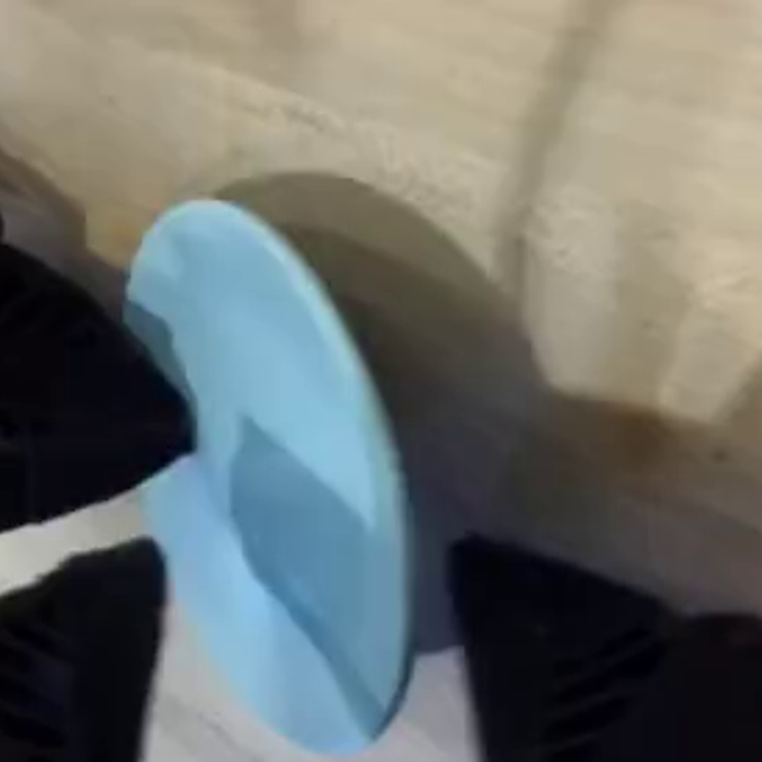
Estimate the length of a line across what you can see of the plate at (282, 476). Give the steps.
True size: about 11.3 cm
Edges: (176, 208), (362, 744)
Size in the image = sqrt((362 - 176)^2 + (744 - 208)^2) = 567 px
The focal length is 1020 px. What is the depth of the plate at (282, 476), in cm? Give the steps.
Distance from the camera = focal length * true size / size in the image = 1020 * 11.3 / 567 = 20.3 cm
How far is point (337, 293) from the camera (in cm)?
20.7
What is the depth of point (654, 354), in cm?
17.3
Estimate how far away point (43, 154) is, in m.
0.24
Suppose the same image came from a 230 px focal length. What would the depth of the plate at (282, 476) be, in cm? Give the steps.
Distance from the camera = focal length * true size / size in the image = 230 * 11.3 / 567 = 4.6 cm
